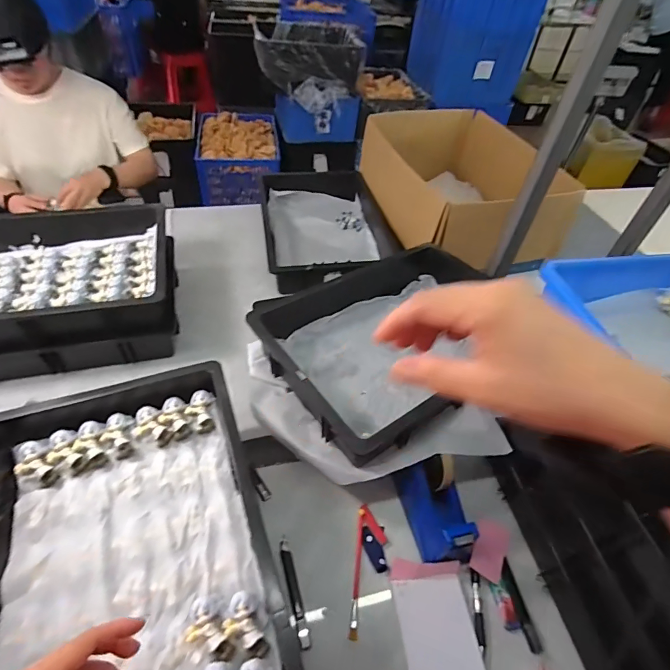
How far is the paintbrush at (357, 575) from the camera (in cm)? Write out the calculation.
Edge pixels: (359, 508), (353, 641)
Physical size across the view ≈ 19.1 cm
Apparent size = √((359 - 353)² + (641 - 508)²) = 133 px
Focal length ≈ 410 px
Distance from the camera = focal length × physical size / apparent size = 410 × 19.1 / 133 = 58.9 cm
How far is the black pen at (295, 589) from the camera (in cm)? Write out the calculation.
Edge pixels: (283, 540), (306, 650)
Physical size across the view ≈ 15.8 cm
Apparent size = √((306 - 283)² + (650 - 540)²) = 112 px
Distance from the camera = focal length × physical size / apparent size = 410 × 15.8 / 112 = 57.8 cm
